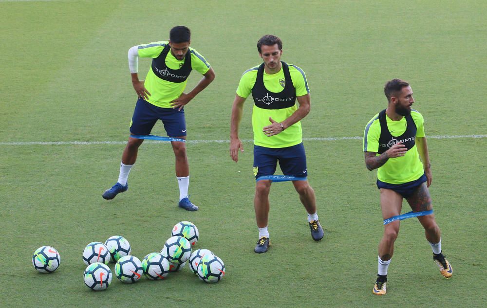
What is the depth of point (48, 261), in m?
12.242
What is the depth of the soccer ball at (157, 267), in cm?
1196.1
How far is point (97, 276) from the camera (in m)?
11.625
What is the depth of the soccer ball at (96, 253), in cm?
1243.0
